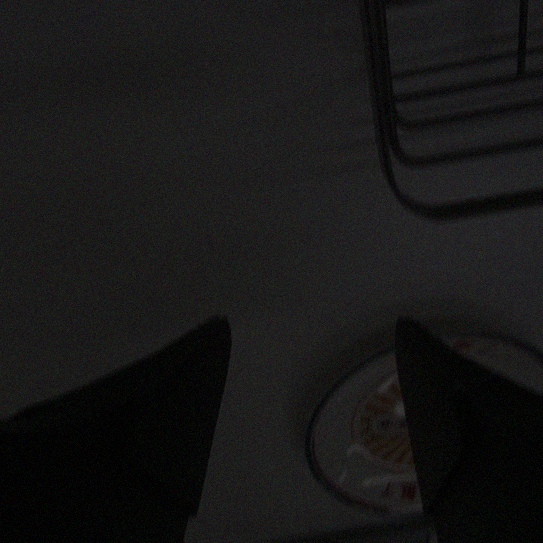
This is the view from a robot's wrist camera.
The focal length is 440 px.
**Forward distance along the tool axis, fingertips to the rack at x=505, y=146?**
12.7 centimeters

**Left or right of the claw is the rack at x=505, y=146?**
Right

